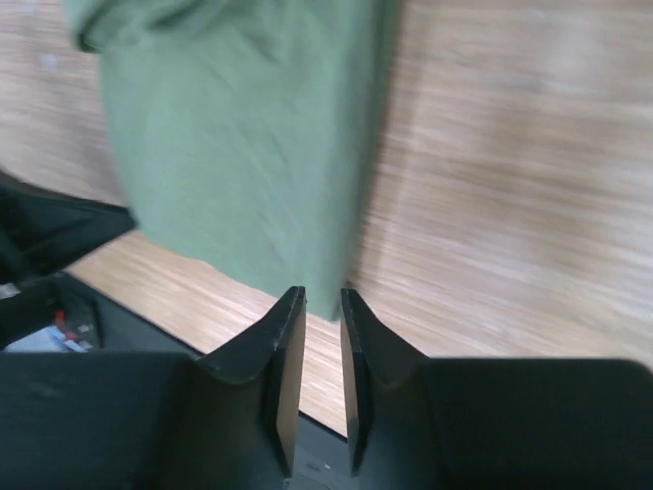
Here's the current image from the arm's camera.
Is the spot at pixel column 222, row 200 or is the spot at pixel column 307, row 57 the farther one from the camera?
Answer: The spot at pixel column 222, row 200
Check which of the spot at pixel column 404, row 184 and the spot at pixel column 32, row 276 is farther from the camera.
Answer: The spot at pixel column 32, row 276
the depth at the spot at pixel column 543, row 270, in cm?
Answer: 17.4 centimetres
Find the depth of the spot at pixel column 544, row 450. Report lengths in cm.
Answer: 3.0 centimetres
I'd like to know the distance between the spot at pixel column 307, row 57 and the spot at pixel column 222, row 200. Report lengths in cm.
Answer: 11.2 centimetres
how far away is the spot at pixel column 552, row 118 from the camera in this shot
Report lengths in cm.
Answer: 15.2 centimetres
